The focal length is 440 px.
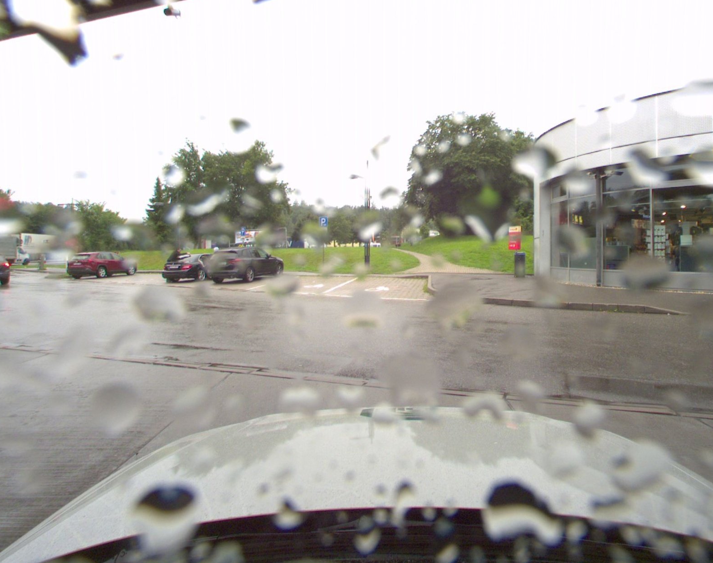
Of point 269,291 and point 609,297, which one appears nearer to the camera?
point 609,297

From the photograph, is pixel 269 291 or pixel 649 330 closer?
pixel 649 330

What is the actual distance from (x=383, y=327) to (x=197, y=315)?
15.6 feet

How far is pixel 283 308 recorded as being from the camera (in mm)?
11482

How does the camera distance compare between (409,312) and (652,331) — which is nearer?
(652,331)

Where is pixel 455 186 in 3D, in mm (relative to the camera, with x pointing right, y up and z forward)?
(10069, 9508, 43272)

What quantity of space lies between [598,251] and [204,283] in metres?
16.6

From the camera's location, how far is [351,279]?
20.0 meters

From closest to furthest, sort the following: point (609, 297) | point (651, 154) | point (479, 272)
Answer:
point (609, 297) < point (651, 154) < point (479, 272)

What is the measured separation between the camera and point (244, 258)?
2062 centimetres

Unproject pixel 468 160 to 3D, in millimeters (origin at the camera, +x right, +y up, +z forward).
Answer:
(10573, 11248, 39989)

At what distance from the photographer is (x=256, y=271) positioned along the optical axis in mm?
21658

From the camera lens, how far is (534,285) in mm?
13644

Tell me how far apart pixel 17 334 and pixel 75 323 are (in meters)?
1.02

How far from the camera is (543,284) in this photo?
1363cm

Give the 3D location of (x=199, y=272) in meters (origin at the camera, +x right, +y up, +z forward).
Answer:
(-7.78, 0.52, 22.74)

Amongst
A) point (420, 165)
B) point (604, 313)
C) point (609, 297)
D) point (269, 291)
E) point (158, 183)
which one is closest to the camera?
point (604, 313)

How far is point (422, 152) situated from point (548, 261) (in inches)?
1121

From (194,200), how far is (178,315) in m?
46.3

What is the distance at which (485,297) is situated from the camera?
1109 centimetres

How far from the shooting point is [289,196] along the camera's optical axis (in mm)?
56114

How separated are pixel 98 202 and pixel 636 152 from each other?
8794 cm

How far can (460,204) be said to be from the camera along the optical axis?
44.1 meters
